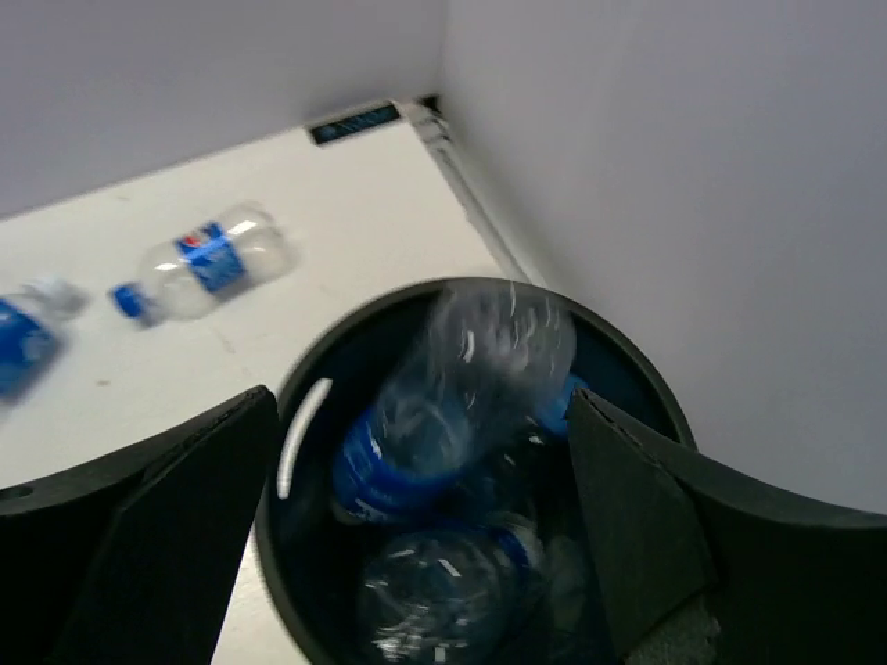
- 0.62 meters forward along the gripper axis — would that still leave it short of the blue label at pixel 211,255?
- No
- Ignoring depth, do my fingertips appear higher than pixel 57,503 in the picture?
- Yes.
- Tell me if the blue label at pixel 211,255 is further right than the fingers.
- No
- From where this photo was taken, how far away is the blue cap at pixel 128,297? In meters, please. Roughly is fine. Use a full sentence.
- The distance between the lens and the blue cap at pixel 128,297 is 0.48 meters.
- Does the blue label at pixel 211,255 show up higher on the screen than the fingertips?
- Yes.
